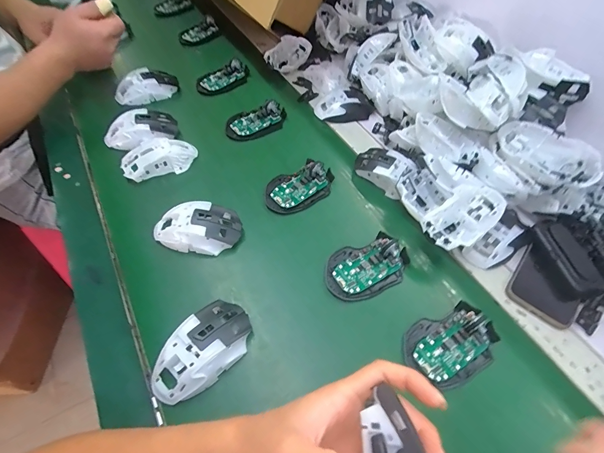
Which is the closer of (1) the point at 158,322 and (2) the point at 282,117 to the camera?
(1) the point at 158,322

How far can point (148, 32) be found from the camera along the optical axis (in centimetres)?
79.1

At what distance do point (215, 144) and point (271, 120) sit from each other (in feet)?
0.37

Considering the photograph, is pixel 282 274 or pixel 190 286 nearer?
pixel 282 274

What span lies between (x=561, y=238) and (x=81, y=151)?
73.2 centimetres

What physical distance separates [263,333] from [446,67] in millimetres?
528

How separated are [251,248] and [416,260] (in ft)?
0.78

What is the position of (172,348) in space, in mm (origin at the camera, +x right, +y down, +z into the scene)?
(-134, 126, 343)

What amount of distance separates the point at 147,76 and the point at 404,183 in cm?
50.7

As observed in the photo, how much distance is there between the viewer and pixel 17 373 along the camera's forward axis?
0.90 m

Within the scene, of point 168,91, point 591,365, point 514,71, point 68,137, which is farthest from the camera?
point 168,91

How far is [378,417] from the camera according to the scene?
20.2 centimetres

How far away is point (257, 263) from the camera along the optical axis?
43.4 cm

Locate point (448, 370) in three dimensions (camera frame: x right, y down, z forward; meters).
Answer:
(0.160, 0.157, 0.362)

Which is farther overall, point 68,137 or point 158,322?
point 68,137

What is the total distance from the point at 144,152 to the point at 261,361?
1.182 feet

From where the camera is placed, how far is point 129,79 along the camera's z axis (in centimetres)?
60.2

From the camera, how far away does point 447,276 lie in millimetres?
474

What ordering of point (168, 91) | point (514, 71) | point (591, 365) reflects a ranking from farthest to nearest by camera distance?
1. point (168, 91)
2. point (514, 71)
3. point (591, 365)

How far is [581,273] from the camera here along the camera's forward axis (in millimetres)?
408

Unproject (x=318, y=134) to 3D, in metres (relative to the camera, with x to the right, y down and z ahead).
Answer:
(0.032, -0.175, 0.633)

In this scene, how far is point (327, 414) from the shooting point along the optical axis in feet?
0.73

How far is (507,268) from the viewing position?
0.45 metres
